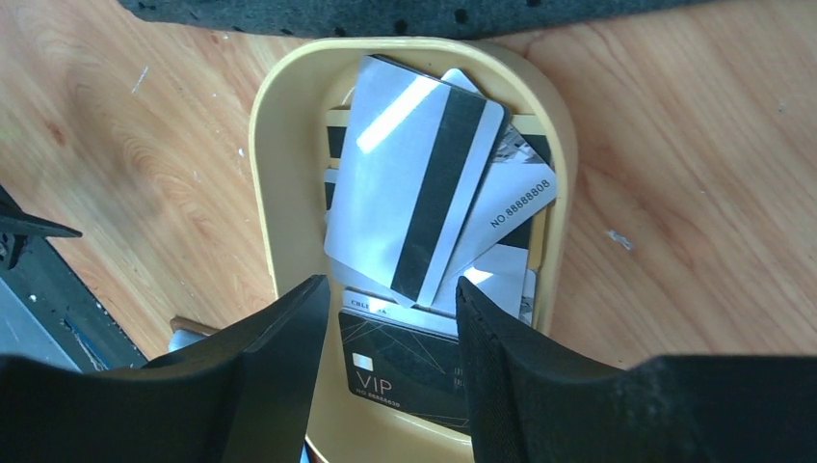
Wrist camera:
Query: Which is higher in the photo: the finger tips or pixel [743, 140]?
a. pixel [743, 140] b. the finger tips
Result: a.
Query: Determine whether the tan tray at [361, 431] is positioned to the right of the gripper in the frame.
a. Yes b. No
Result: b.
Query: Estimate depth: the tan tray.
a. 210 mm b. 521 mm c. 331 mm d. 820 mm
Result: a.
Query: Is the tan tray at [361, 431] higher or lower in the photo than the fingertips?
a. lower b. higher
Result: a.
